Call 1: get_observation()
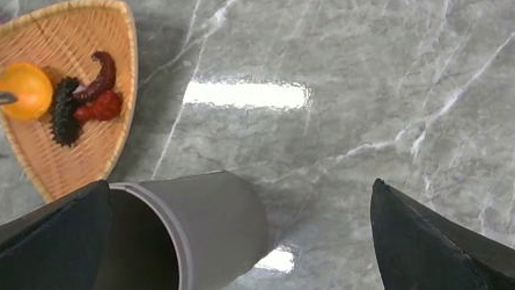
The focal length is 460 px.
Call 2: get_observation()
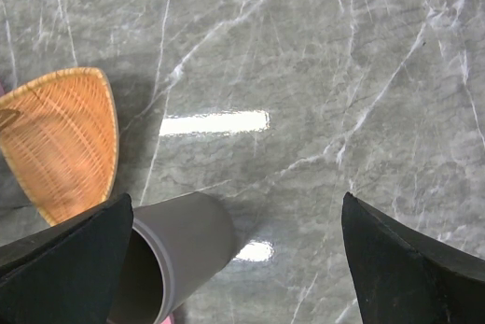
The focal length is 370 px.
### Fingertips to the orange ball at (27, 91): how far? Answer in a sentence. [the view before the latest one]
I'd put it at 410 mm.

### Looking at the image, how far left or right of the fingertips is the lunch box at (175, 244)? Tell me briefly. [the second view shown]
Looks like 56 mm left.

